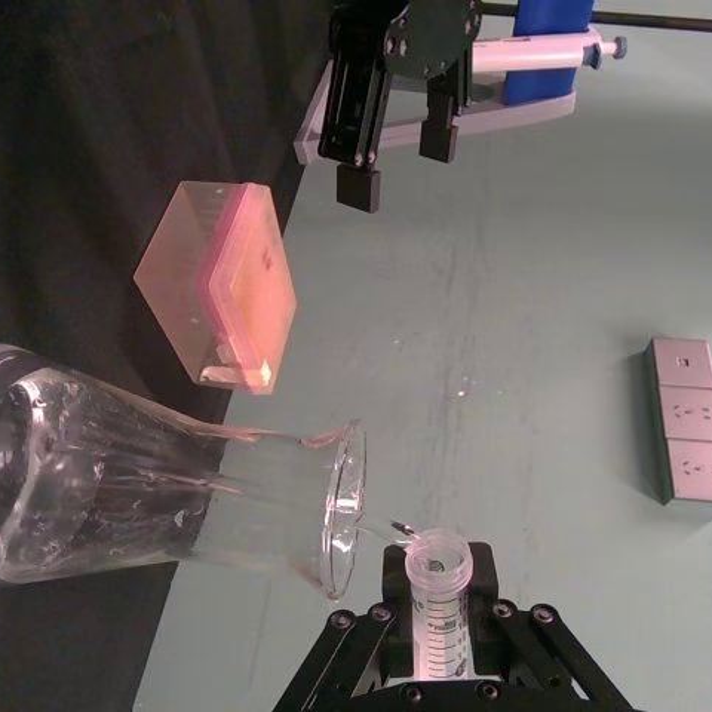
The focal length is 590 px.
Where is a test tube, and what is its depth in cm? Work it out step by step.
Position in the image: (438, 562)
Edges: (413, 604), (466, 604)
Apparent size = 466 − 413 = 53 px
True size ≈ 1.3 cm
Distance = focal length × true size / apparent size = 590 × 1.3 / 53 = 14.5 cm
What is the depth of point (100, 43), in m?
0.261
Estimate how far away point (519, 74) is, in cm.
53.9
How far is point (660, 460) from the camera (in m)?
0.802
